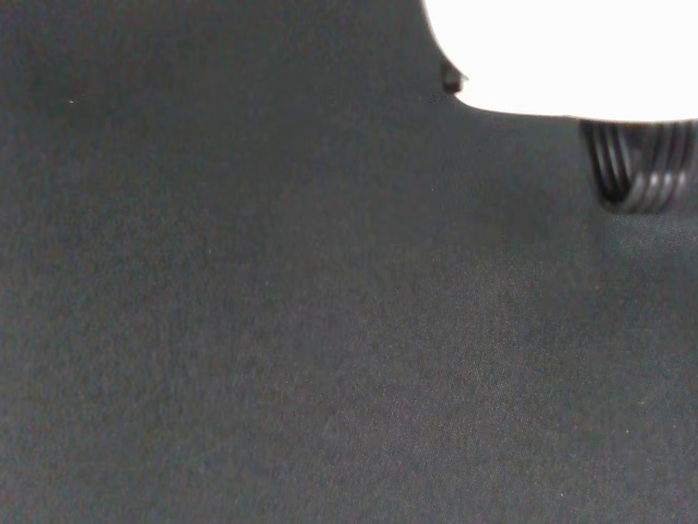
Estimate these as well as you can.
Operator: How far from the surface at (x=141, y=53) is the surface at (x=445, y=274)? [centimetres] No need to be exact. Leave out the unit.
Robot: 14
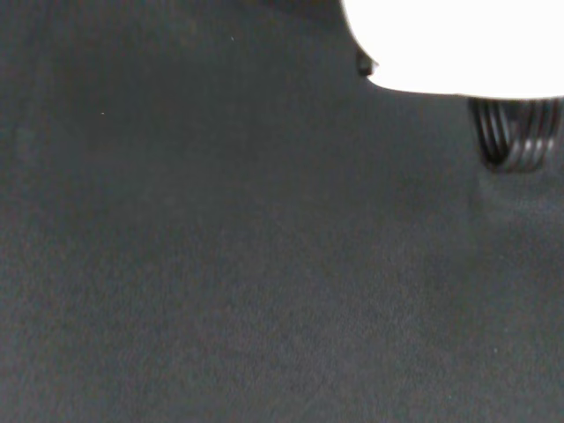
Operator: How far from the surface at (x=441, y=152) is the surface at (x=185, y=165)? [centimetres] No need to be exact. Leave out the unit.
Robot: 13
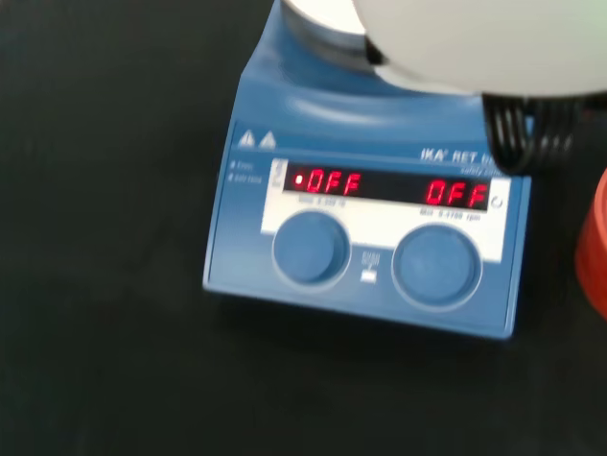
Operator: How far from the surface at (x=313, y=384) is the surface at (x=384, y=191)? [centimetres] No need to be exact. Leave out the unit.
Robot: 10
